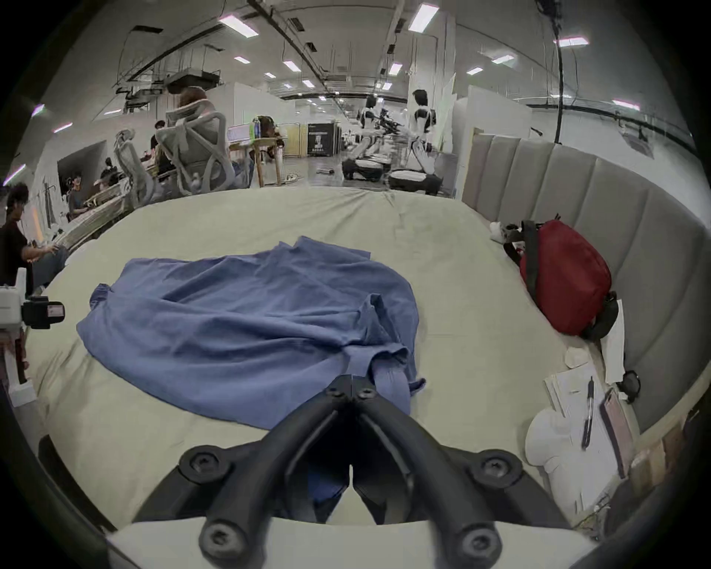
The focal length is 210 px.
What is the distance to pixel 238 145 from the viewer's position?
1.199 m

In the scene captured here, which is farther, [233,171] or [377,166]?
[377,166]

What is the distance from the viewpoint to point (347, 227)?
0.522 m

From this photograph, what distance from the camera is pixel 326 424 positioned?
2.72 inches

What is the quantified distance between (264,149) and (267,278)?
6.646 ft

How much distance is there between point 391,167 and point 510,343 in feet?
12.589

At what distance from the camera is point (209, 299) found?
0.907 feet

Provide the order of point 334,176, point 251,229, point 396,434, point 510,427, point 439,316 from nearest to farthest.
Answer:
point 396,434, point 510,427, point 439,316, point 251,229, point 334,176

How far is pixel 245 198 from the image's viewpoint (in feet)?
2.466

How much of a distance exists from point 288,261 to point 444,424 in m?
0.320

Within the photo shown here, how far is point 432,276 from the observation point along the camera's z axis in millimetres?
376

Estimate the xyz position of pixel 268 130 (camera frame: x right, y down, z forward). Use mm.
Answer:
(-850, -1499, 1585)

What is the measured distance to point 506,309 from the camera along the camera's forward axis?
12.43 inches

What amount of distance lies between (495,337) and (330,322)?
0.795 feet

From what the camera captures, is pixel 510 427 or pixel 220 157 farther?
pixel 220 157

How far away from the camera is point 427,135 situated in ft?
7.390

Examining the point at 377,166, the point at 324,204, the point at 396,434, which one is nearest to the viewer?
the point at 396,434

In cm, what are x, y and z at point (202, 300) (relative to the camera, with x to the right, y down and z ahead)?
(-23.8, 2.5, 27.1)

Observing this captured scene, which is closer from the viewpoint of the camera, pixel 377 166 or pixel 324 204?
pixel 324 204

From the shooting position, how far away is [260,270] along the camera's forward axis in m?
0.331

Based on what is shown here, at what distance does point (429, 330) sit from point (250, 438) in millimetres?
252

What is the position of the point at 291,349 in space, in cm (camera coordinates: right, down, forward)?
(-6.8, 6.9, 21.0)

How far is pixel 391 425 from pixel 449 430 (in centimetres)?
16.3
